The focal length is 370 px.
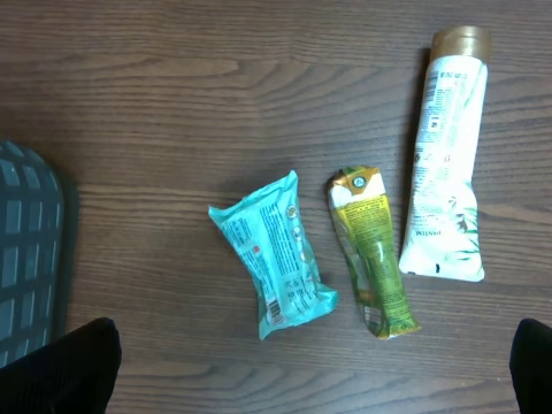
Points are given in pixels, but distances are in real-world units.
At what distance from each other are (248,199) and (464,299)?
0.216m

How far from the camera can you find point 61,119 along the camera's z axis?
0.372 m

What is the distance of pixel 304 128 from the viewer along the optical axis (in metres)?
0.347

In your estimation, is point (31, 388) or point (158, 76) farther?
point (158, 76)

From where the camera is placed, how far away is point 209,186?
0.356 meters

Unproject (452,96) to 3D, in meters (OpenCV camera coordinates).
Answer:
(0.142, -0.089, 0.288)

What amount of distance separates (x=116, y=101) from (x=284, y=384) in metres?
0.309

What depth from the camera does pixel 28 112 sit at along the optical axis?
37.6 cm

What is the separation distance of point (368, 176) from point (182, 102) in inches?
7.51

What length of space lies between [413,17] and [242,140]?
19.6cm

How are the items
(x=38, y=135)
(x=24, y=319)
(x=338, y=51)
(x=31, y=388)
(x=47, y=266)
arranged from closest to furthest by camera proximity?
(x=31, y=388), (x=24, y=319), (x=47, y=266), (x=338, y=51), (x=38, y=135)

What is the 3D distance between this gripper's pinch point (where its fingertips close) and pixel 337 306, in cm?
25.9

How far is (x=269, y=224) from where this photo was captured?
31.8 centimetres

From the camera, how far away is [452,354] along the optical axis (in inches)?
12.99

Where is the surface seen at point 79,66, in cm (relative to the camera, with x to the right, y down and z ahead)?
(-18.5, -13.4, 37.1)

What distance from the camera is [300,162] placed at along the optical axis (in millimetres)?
347

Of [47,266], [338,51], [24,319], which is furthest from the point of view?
[338,51]

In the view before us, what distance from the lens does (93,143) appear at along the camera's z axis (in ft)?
1.209

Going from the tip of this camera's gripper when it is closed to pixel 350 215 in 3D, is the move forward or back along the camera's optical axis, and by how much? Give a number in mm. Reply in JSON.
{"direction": "forward", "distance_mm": 193}

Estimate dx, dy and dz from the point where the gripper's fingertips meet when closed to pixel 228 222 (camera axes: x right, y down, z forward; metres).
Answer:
(-0.047, -0.021, 0.223)

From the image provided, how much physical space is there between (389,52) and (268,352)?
0.987 feet

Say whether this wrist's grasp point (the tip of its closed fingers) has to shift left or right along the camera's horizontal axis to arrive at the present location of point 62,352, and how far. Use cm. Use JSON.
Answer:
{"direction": "left", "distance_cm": 5.1}

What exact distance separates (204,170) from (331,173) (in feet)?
0.391

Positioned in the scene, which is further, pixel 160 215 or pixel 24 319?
pixel 160 215

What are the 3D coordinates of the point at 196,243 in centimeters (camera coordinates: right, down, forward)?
(-7.4, 3.4, 35.7)

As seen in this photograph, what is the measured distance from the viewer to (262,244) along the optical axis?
318 millimetres

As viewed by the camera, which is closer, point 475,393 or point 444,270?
point 444,270
